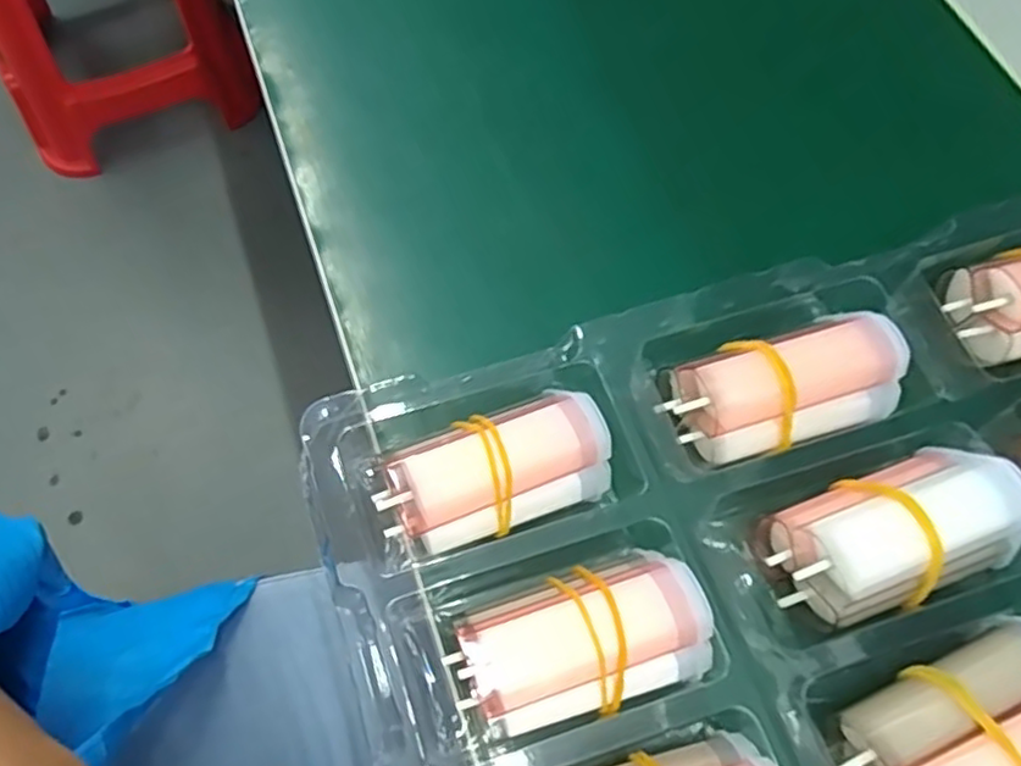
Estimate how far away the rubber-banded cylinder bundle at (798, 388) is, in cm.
22.5
